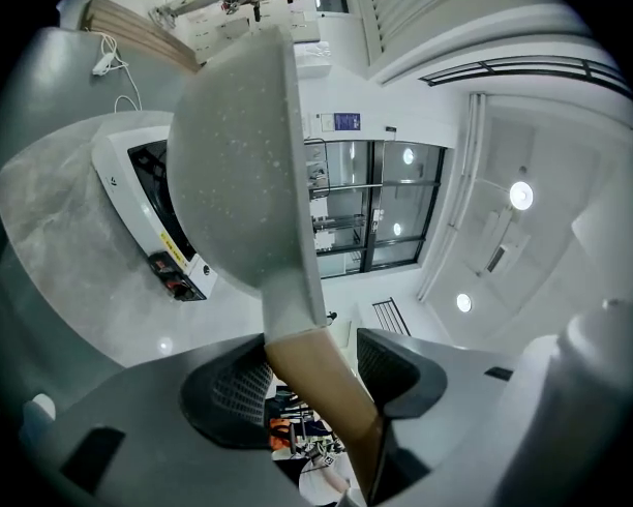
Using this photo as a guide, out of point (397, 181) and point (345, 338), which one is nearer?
point (397, 181)

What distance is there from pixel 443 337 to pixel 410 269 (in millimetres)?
2281

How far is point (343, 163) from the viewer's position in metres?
2.532

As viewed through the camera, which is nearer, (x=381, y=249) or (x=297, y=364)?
(x=297, y=364)

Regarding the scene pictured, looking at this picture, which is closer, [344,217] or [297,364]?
[297,364]

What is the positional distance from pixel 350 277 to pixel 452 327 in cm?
333.7

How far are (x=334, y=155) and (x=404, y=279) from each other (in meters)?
3.765

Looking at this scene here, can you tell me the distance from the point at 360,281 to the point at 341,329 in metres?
2.530

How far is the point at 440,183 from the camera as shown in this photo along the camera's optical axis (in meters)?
2.803

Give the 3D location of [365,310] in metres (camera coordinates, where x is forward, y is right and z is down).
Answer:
(4.360, 1.459, 1.707)

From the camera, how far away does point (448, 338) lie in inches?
131.92

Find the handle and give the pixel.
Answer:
(324, 389)

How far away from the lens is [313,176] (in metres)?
2.258

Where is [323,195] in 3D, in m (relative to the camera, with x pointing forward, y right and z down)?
(2.752, 0.122, -1.070)

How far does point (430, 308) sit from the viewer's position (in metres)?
4.149

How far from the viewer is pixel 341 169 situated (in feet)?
8.477

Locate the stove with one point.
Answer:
(145, 203)

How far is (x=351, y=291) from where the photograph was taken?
13.669 feet

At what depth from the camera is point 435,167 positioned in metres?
2.655

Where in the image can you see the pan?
[238, 146]
